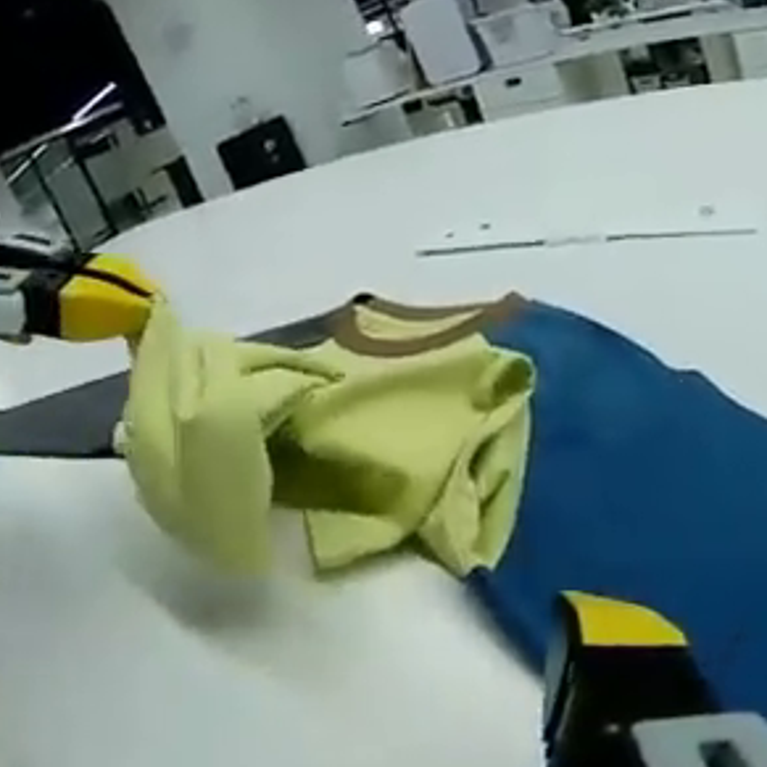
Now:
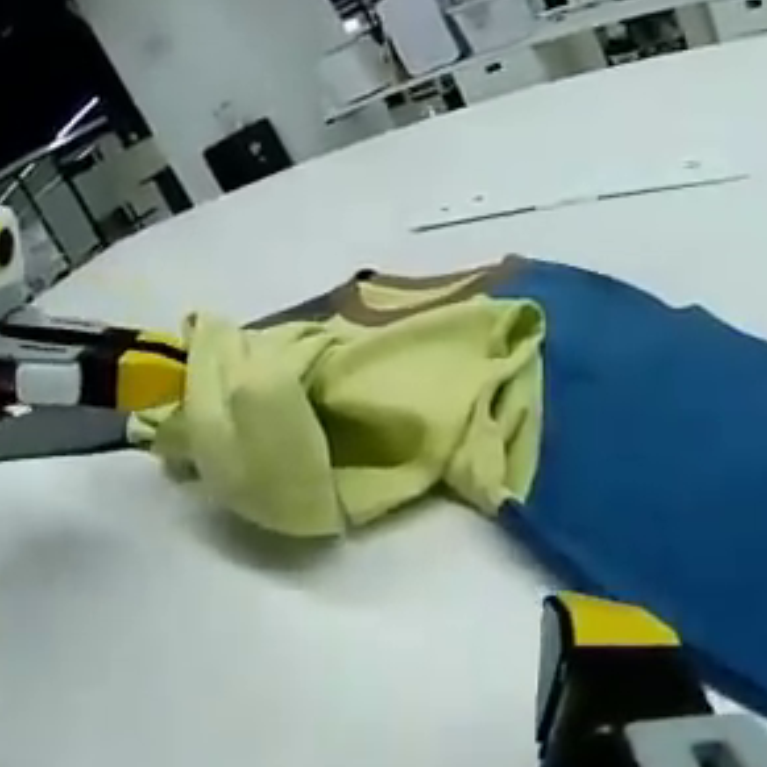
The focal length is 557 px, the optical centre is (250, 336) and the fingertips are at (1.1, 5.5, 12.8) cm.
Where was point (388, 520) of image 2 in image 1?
[358, 569]
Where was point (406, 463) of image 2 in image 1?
[380, 513]
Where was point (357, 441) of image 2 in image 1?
[334, 484]
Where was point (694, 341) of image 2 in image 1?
[689, 410]
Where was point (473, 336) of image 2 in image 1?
[460, 385]
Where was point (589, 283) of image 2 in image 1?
[587, 333]
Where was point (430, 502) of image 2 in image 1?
[403, 555]
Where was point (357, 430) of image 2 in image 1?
[335, 474]
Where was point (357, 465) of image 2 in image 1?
[331, 508]
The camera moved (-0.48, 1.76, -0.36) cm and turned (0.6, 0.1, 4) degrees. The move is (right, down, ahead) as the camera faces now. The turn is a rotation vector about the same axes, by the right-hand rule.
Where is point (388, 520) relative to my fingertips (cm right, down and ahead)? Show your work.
Same point in image 1: (358, 569)
Lens distortion: too large to triangulate
Depth by eye ≈ 19.8 cm
Right of the camera ≈ 5.2 cm
Down from the camera ≈ 7.0 cm
From the fingertips = (right, down, depth) − fingertips = (5.2, 7.0, 19.8) − (1.1, 5.5, 12.8) = (4.1, 1.5, 7.0) cm
Would closing now pinch that exact spot? no
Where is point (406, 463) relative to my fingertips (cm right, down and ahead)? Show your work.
Same point in image 1: (380, 513)
Lens distortion: too large to triangulate
Depth by eye ≈ 20.3 cm
Right of the camera ≈ 5.9 cm
Down from the camera ≈ 4.8 cm
From the fingertips = (right, down, depth) − fingertips = (5.9, 4.8, 20.3) − (1.1, 5.5, 12.8) = (4.8, -0.7, 7.5) cm
Would closing now pinch that exact spot? no
